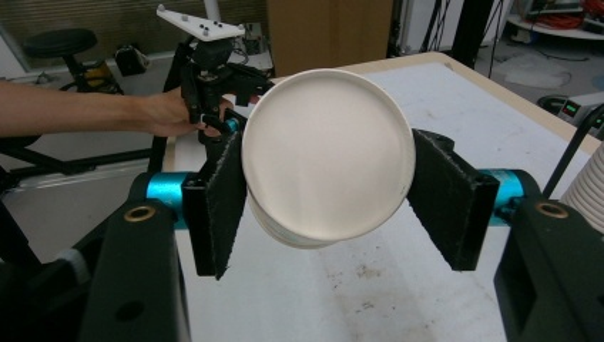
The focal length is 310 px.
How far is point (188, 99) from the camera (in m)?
0.336
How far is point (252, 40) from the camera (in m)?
2.081
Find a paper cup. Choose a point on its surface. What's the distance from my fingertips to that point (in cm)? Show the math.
Where the fingertips would meet: pixel (326, 188), depth ≈ 11.2 cm
Paper cup: pixel (329, 147), depth ≈ 10.2 cm
Ahead = object depth - fingertip depth = 10.2 - 11.2 = -1.0 cm
Right of the fingertips ≈ 0.0 cm
Down from the fingertips ≈ -1.4 cm
Total distance = √(ahead² + right² + down²) = √((-1.0)² + 0.0² + (-1.4)²) = 1.7 cm
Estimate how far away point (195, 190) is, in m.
0.075
